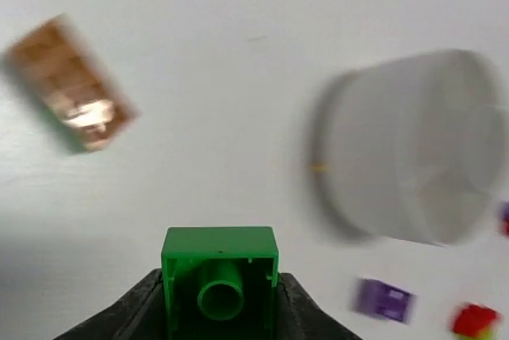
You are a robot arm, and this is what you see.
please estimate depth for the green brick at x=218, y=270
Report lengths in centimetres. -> About 12.6cm.
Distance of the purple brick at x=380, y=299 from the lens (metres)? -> About 0.425m.
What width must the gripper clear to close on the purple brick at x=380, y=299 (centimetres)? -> About 3.0cm.
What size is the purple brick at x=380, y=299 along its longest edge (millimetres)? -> About 53mm.
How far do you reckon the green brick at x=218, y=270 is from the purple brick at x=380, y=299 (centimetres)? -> About 33.3cm.
